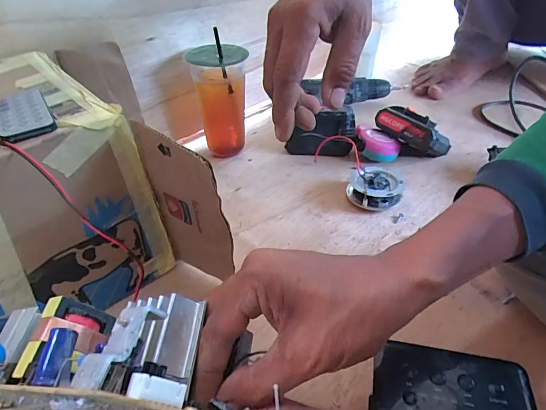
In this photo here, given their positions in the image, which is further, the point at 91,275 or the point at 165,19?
the point at 165,19

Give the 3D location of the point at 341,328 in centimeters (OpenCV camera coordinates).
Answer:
(3.7, 6.6, 20.4)

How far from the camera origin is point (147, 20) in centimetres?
50.4

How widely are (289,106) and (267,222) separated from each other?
0.216 meters

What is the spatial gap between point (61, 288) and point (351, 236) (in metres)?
0.318

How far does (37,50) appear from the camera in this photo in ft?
1.414

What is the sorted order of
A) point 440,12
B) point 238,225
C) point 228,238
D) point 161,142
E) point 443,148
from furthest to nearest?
point 440,12, point 443,148, point 238,225, point 228,238, point 161,142

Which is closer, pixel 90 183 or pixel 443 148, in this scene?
pixel 90 183

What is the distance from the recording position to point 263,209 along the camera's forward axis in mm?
518

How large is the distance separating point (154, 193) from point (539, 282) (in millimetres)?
353

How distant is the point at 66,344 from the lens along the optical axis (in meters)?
0.139

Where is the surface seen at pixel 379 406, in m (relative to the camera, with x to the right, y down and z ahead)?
(0.076, 0.144, 0.272)

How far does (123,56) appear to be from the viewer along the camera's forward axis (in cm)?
50.8

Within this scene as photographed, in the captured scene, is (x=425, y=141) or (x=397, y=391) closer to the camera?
(x=397, y=391)

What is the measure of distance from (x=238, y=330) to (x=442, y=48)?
1027 mm

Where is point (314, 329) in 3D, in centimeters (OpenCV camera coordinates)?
(2.2, 6.7, 20.5)

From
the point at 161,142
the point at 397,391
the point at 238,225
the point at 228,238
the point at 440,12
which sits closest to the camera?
the point at 397,391

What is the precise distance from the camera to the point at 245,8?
1.952ft

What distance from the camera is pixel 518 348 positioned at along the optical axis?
353 millimetres

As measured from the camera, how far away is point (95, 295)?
38.3 centimetres

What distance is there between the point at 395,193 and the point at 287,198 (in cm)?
14.3

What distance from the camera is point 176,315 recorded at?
23.5cm

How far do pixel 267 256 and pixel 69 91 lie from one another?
265mm
